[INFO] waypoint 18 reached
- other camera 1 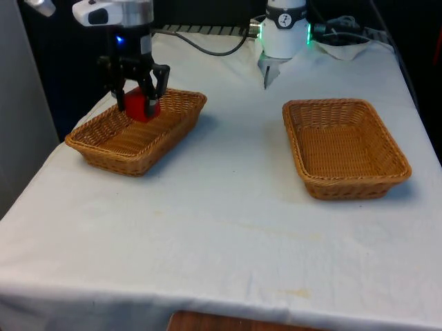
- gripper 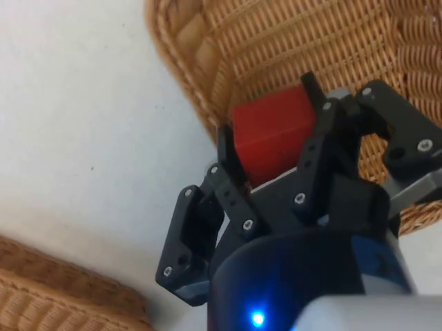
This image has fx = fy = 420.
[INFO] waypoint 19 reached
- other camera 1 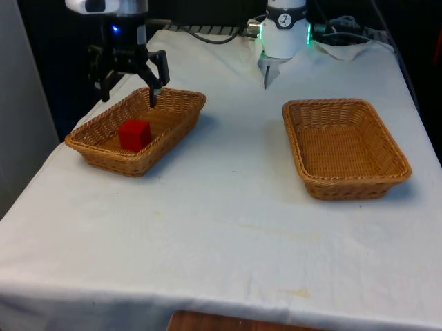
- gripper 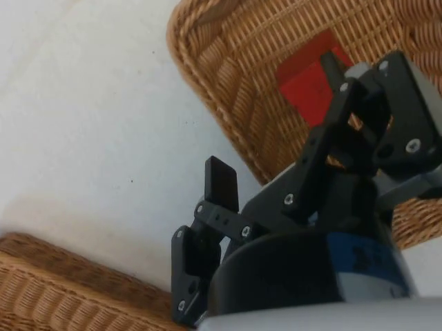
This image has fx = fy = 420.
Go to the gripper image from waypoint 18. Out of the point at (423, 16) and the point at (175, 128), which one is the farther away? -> The point at (175, 128).
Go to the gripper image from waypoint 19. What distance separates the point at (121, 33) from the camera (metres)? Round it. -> 0.36 meters.
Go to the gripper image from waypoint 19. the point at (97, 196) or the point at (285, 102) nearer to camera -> The point at (285, 102).
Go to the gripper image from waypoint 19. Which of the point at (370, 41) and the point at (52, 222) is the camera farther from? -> The point at (52, 222).
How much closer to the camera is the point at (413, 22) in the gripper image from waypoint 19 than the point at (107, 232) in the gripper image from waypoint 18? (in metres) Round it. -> 0.14 meters.
